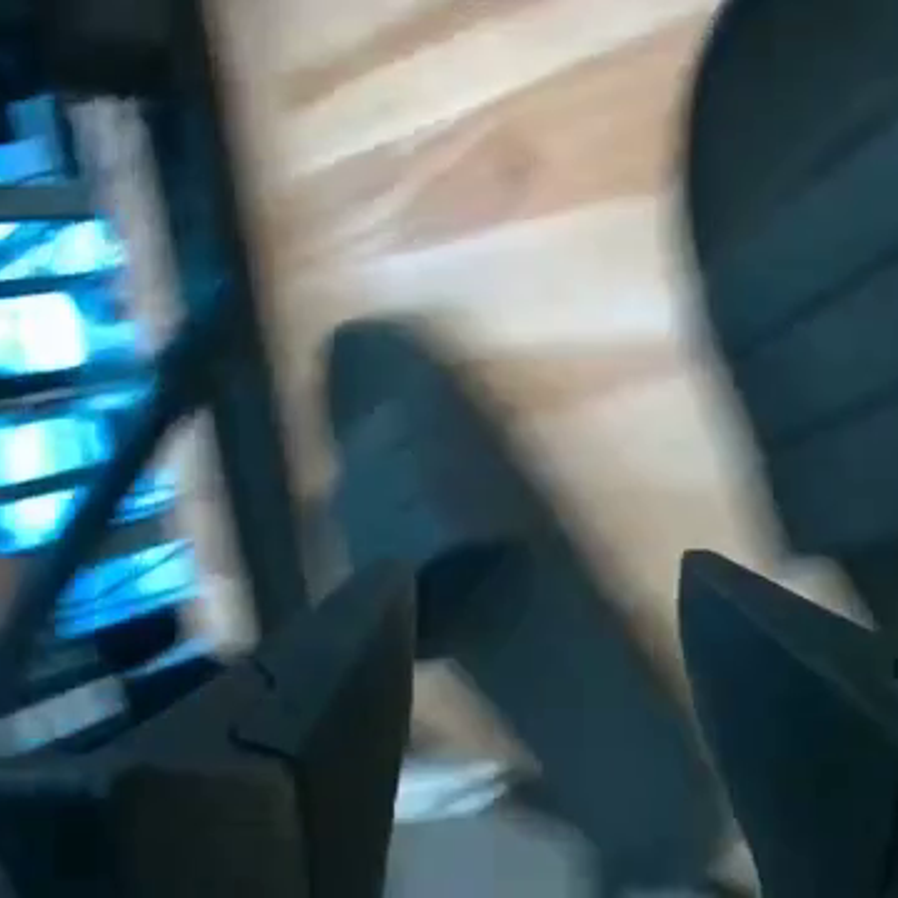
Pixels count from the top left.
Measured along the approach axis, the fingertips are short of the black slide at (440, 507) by 15.8cm.
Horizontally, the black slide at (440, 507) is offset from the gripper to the left.
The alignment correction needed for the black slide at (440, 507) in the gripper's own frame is 2.7cm to the left and 6.1cm down.
